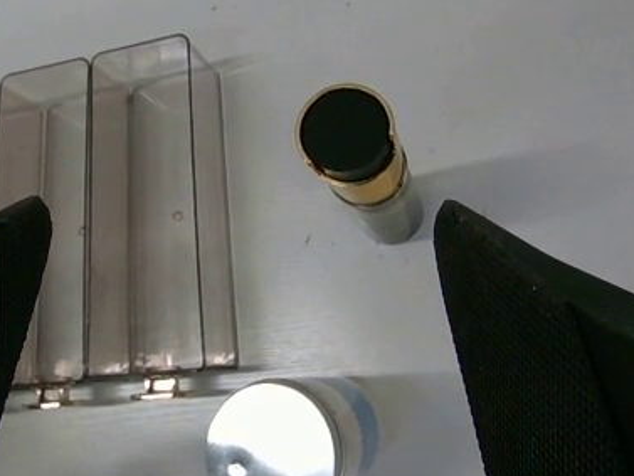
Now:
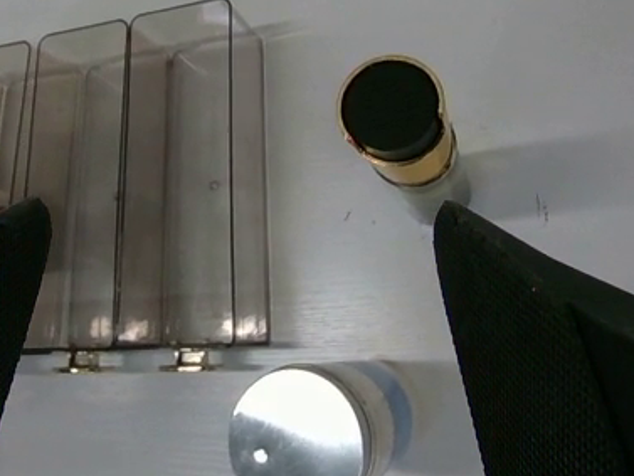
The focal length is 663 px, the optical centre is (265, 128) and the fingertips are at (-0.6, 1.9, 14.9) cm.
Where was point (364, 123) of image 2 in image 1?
[321, 147]
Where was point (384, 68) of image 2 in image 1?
[338, 95]
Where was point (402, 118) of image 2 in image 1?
[357, 141]
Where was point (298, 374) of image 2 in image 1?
[270, 387]
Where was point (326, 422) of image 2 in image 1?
[299, 432]
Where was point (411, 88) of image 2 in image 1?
[364, 113]
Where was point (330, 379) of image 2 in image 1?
[302, 391]
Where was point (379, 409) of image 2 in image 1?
[348, 420]
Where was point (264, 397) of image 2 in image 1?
[239, 412]
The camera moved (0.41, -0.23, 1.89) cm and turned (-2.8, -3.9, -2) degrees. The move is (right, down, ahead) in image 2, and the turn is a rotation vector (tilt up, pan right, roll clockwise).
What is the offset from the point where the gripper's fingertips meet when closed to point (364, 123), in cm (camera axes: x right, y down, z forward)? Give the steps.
Match in image 1: (321, 147)
Lens distortion: small
Corrected for the turn = (321, 147) rotated by (2.8, 3.9, 2) degrees = (367, 117)
Parallax in y = 117 - 123 = -6 px, too small to triangulate
Estimated depth ≈ 26.6 cm
Right of the camera = (x - centre x) × depth / focal length = (364 - 265) × 26.6 / 663 = 4.0 cm
Down from the camera = (y - centre y) × depth / focal length = (123 - 128) × 26.6 / 663 = -0.2 cm
Offset = (right, down, depth) - fingertips = (4.0, -0.2, 26.6) - (-0.6, 1.9, 14.9) = (4.6, -2.1, 11.7) cm
Between the fingers? no
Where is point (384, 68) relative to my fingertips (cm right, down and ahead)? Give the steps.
Match in image 1: (338, 95)
Lens distortion: small
Corrected for the turn = (338, 95) rotated by (2.8, 3.9, 2) degrees = (386, 65)
Parallax in y = 65 - 68 = -3 px, too small to triangulate
Estimated depth ≈ 26.9 cm
Right of the camera = (x - centre x) × depth / focal length = (384 - 265) × 26.9 / 663 = 4.8 cm
Down from the camera = (y - centre y) × depth / focal length = (68 - 128) × 26.9 / 663 = -2.4 cm
Offset = (right, down, depth) - fingertips = (4.8, -2.4, 26.9) - (-0.6, 1.9, 14.9) = (5.4, -4.3, 12.0) cm
Between the fingers? no
